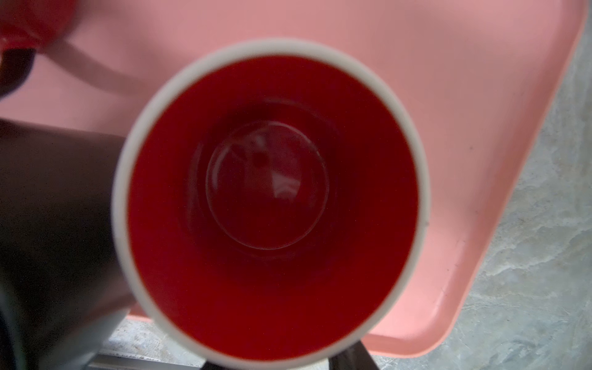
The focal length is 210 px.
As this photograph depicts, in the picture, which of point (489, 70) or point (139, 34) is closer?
point (139, 34)

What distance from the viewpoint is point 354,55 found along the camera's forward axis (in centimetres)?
12.7

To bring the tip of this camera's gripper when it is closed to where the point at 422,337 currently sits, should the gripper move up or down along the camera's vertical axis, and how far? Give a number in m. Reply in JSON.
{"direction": "down", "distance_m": 0.056}

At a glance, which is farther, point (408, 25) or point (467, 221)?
point (467, 221)

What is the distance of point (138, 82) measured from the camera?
0.12m

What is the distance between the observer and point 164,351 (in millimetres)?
150

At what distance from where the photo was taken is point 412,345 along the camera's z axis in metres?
0.17

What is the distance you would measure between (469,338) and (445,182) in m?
0.14

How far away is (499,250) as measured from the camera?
175mm

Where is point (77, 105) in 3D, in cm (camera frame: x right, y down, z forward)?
(-11.2, -4.8, 11.3)

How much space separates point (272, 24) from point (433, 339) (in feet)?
0.79

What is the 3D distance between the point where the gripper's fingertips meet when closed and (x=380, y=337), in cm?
12.2

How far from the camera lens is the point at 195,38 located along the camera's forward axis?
4.49 inches

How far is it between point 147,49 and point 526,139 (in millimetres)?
247

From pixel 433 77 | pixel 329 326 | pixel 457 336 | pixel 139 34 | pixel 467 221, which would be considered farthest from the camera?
pixel 457 336

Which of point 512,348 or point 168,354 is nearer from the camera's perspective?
point 168,354

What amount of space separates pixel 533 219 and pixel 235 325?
247mm

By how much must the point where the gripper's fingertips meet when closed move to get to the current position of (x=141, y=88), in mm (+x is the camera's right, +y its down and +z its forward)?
(-78, -108, 21)

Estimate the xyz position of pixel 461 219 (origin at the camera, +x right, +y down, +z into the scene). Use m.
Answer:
(0.135, 0.014, 0.160)

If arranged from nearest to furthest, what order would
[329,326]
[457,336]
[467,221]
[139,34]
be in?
[329,326], [139,34], [467,221], [457,336]

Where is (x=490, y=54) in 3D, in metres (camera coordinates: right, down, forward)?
(0.135, -0.089, 0.138)

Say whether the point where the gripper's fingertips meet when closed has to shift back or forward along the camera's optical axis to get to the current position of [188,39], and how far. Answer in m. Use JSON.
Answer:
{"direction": "forward", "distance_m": 0.019}

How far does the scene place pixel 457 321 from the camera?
0.18m

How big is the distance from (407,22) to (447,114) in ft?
0.20

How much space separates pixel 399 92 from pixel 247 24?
0.10m

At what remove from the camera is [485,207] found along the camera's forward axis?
157 mm

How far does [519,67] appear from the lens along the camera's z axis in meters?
0.14
